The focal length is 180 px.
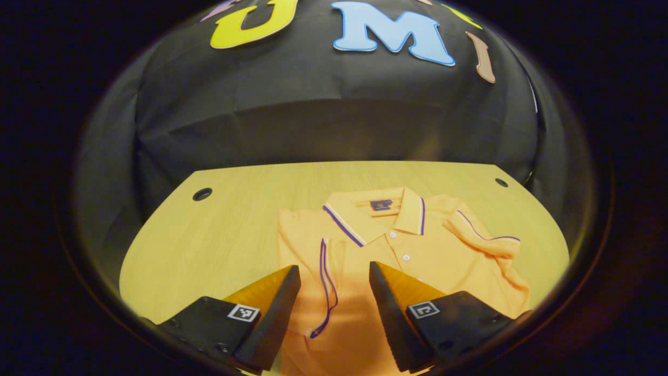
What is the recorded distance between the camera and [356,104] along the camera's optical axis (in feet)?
1.289

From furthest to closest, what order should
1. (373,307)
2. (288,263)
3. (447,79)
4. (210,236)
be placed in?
(447,79)
(210,236)
(288,263)
(373,307)

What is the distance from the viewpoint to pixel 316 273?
0.165m

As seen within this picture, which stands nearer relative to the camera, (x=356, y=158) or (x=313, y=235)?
(x=313, y=235)

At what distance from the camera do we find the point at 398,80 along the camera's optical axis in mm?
352

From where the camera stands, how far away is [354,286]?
15.8 centimetres

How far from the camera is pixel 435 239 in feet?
0.660

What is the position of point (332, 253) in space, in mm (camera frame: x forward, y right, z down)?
(191, -1, 88)

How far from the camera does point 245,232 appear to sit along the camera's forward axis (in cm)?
23.3

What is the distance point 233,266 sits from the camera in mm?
178

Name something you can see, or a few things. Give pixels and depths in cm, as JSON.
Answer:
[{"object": "loose sleeves", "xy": [327, 273], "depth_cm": 16.7}]

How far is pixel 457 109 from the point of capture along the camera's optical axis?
36.8 centimetres

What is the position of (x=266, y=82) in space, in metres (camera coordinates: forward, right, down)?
(0.347, -0.177, -0.315)

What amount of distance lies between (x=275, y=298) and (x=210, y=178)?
45.0 cm

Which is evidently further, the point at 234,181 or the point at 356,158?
the point at 356,158

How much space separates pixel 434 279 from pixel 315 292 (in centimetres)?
13.9

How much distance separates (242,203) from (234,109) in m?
0.319

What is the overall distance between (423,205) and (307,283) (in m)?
0.220
